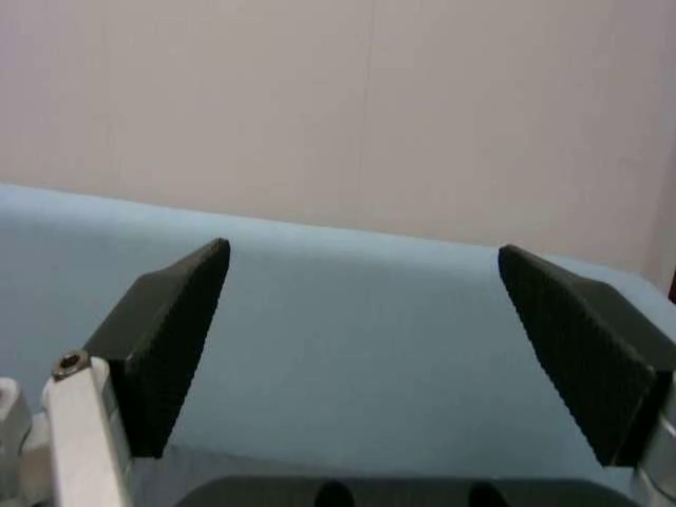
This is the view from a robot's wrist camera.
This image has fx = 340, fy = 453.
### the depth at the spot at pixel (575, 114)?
50.5 cm

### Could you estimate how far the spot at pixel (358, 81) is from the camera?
52.2 cm

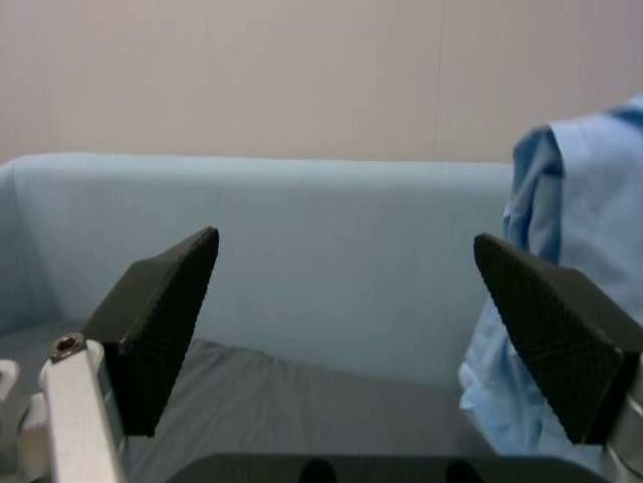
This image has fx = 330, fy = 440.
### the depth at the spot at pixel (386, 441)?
39.3 cm

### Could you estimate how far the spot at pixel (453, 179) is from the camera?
40.1 cm

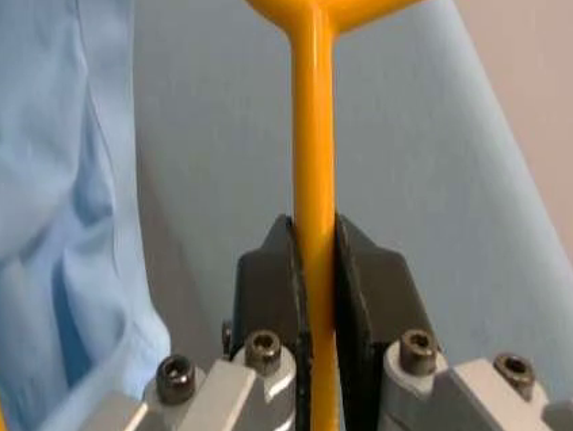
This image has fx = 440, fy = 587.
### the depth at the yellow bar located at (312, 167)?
12.6 cm

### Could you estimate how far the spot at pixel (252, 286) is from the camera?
10.7 cm

